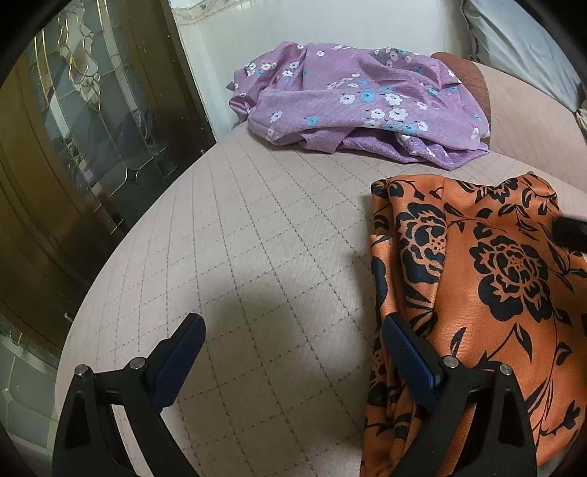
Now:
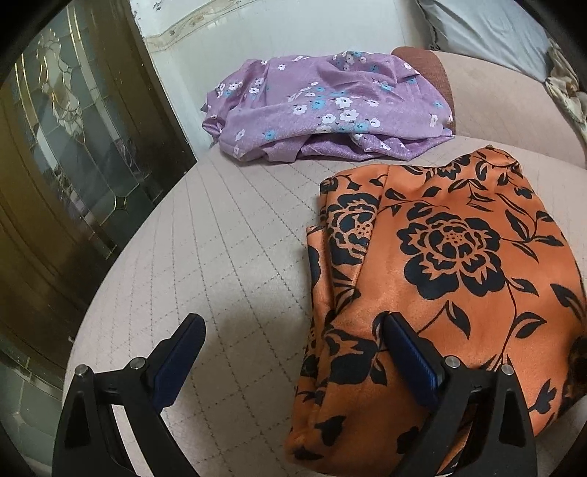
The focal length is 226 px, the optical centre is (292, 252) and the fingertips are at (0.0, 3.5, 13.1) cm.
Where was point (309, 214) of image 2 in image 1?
[356, 213]
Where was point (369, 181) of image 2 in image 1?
[429, 192]
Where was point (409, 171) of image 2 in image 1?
[462, 187]
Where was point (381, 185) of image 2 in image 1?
[439, 198]
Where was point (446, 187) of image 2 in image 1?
[497, 209]
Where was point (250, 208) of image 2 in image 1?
[286, 197]
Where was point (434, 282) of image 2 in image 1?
[504, 304]
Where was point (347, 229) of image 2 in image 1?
[423, 243]
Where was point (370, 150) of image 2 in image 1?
[416, 154]
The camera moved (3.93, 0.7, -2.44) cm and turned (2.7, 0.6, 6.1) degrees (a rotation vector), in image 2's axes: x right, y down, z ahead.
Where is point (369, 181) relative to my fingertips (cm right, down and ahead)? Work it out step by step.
Match in image 1: (429, 192)
Lens distortion: too large to triangulate
Estimated depth ≈ 18.5 cm
Right of the camera ≈ 6.8 cm
Down from the camera ≈ -6.2 cm
From the fingertips = (right, down, depth) - fingertips = (6.8, -6.2, 18.5) - (0.0, 3.5, 13.1) = (6.8, -9.7, 5.4) cm
Would closing now pinch that exact spot? no
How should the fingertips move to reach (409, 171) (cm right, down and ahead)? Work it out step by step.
Match in image 1: (462, 187)
Lens distortion: too large to triangulate
Estimated depth ≈ 19.2 cm
Right of the camera ≈ 11.7 cm
Down from the camera ≈ -8.1 cm
From the fingertips = (right, down, depth) - fingertips = (11.7, -8.1, 19.2) - (0.0, 3.5, 13.1) = (11.7, -11.6, 6.1) cm
Would closing now pinch that exact spot? no
